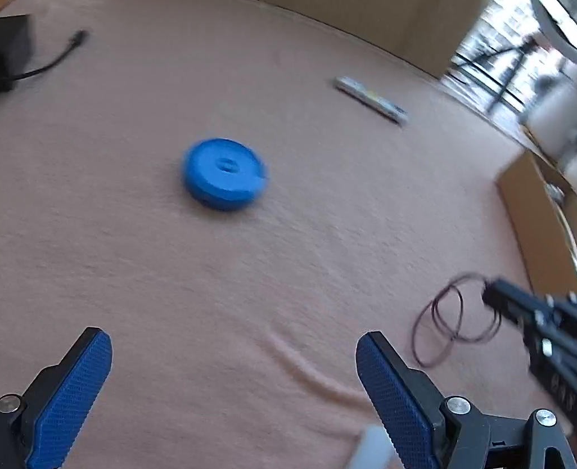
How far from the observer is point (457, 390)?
8.12 inches

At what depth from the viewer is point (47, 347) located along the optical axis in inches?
4.96

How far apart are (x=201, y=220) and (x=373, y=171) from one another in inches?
6.21

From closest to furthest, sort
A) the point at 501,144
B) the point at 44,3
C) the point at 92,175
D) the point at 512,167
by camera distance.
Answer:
the point at 92,175 → the point at 44,3 → the point at 512,167 → the point at 501,144

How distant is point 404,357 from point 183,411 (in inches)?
5.38

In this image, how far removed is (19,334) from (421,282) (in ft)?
0.834

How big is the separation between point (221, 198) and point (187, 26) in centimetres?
23.8

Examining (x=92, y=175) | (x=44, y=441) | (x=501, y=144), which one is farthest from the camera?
(x=501, y=144)

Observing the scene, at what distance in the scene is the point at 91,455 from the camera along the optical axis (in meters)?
0.111

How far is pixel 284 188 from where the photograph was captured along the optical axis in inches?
9.18

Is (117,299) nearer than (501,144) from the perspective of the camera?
Yes

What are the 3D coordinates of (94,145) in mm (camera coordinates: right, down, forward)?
(-122, -58, 191)

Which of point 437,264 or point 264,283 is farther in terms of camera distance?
point 437,264

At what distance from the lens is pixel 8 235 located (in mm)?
141

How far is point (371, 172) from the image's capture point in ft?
0.925

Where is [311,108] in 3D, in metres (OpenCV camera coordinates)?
(0.023, -0.112, 0.298)

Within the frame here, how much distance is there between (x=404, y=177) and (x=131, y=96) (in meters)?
0.240

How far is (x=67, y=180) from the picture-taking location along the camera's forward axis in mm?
171

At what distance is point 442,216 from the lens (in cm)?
29.4

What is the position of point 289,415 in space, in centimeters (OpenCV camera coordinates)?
(0.3, 9.1, 15.8)

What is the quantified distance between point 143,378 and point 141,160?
132 mm

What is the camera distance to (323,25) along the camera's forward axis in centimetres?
44.2
